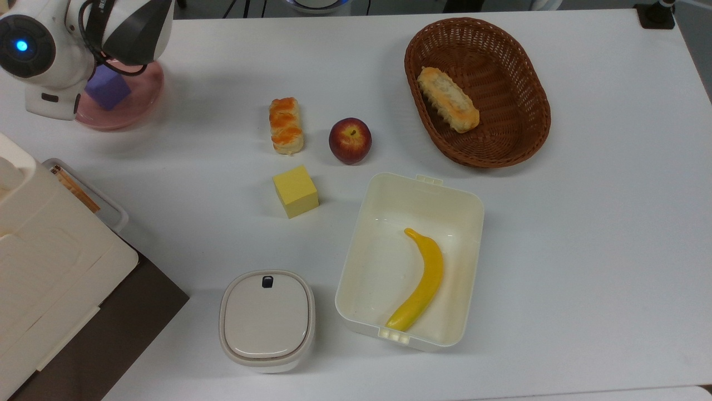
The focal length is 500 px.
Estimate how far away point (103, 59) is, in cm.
84.9
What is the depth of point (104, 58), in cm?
85.0
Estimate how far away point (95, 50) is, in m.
0.813
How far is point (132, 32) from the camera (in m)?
0.632
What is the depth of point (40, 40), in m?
0.576
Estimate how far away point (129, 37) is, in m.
0.633
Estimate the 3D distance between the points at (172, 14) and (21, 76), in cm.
20.0
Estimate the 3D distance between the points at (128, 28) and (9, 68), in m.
0.142
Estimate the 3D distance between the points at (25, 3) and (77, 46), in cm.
8.1
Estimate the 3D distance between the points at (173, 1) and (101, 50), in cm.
22.7
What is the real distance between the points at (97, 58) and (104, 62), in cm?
3.3
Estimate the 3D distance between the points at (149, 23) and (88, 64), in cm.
14.6
